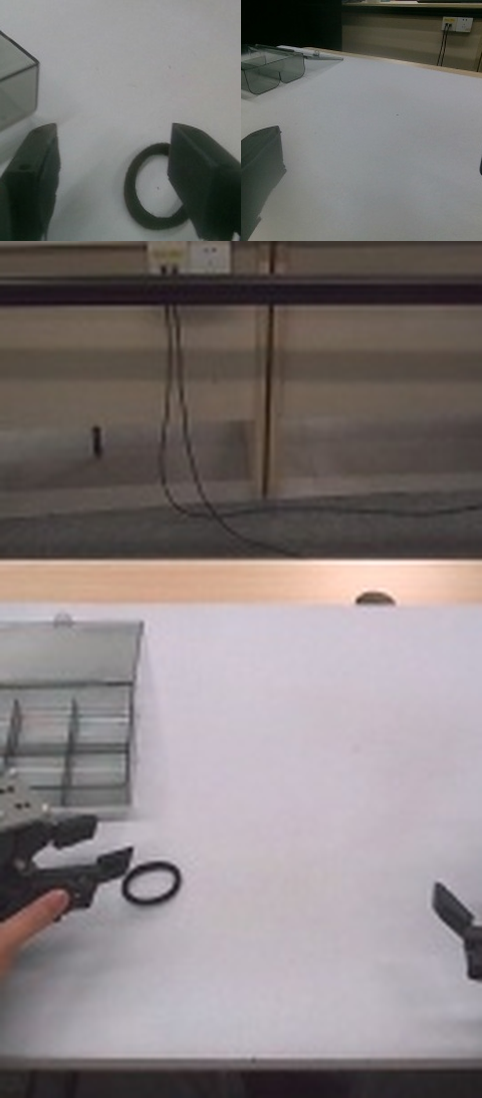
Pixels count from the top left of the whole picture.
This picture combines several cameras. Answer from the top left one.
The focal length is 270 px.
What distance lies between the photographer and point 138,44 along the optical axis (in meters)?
0.237

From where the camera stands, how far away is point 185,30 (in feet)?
0.901

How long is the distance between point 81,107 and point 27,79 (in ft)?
0.179

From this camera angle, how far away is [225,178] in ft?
0.229

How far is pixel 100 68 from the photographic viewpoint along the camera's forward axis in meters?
0.204

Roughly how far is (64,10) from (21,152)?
0.203 meters

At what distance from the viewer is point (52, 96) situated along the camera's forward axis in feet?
0.568

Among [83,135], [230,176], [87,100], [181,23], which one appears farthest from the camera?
[181,23]

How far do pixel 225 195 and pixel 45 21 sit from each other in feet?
0.689

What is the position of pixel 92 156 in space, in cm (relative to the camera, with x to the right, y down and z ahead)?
(-1.6, 2.1, 15.1)

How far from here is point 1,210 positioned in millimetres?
60

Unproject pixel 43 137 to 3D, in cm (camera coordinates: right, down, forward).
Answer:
(-2.6, 0.6, 8.7)

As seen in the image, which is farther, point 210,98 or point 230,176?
point 210,98

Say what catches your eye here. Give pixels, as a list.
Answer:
- ring (129, 188)

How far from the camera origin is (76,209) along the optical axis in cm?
12.9

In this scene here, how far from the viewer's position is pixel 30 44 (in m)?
0.202

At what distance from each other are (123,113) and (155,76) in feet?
0.169

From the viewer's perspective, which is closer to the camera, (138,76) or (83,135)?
(83,135)
